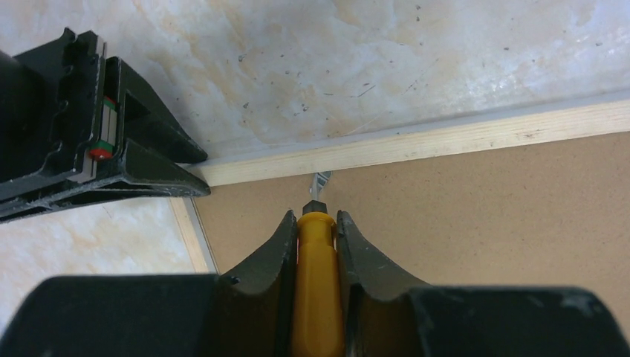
Find the distance between the surface at 515,134 and the camera.
Answer: approx. 16.2 cm
how far between the surface at 515,134 and the surface at 207,59
Answer: approx. 18.8 cm
Please tell me the depth of the surface at 18,33 as seen from the camera.
Answer: approx. 24.3 cm
Please report the distance between the lens and the surface at 332,163.
Answer: approx. 20.0 cm
Check the photo: how much farther is the surface at 114,38 than the surface at 365,148?
Answer: approx. 3.1 cm
Estimate the distance that separates the surface at 18,33 and the surface at 406,204.
Answer: approx. 31.3 cm
